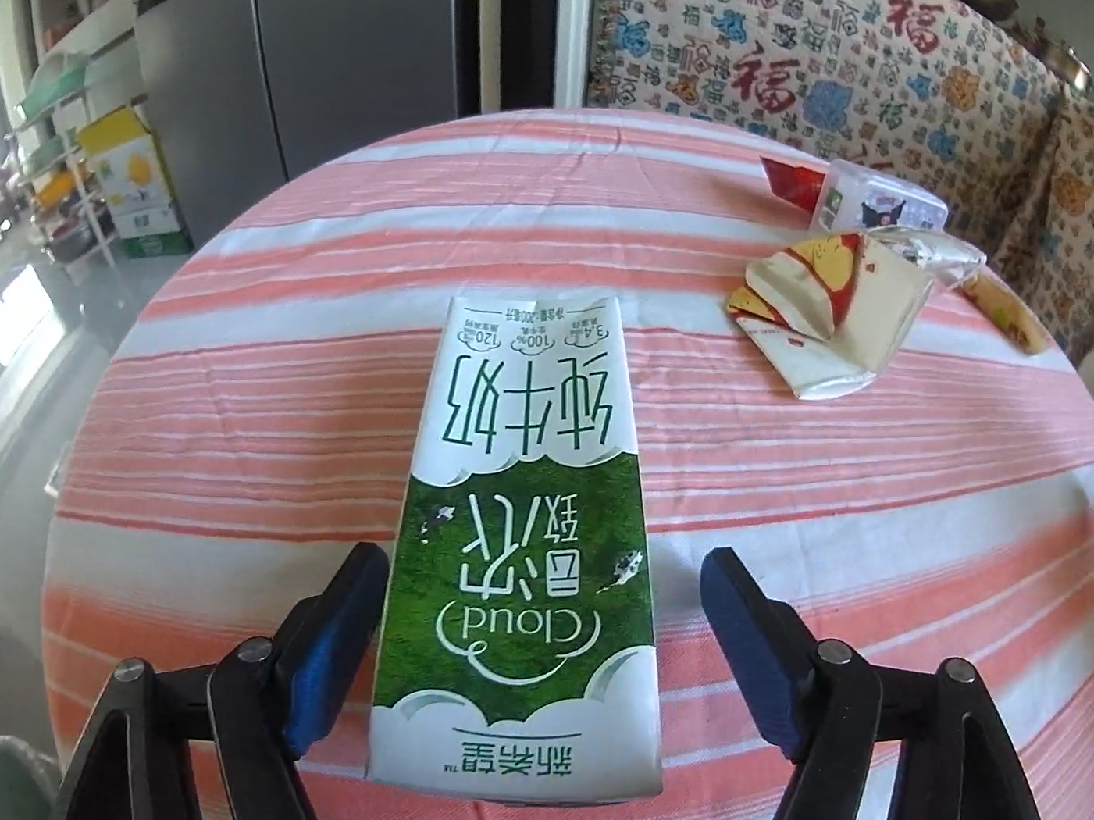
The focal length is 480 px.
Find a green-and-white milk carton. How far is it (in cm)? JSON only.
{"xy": [518, 686], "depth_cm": 7.0}
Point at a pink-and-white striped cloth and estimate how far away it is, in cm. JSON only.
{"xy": [930, 516], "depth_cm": 13.6}
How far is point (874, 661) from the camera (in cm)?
10.6
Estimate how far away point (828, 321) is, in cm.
18.2
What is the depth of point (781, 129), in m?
0.672
